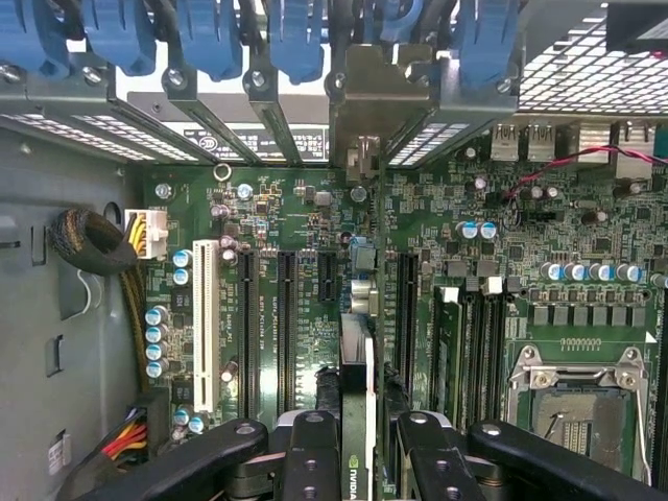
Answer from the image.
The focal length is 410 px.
Find the distance between point 71,445 and the camera. A rough figure will do.
Around 167mm.
What depth would a depth sensor at the camera report for the motherboard @ 480,261? A rough figure will do.
Around 212mm.
How far into the scene is point 139,412, counting from the camera? A rough figure will do.
Around 193mm.
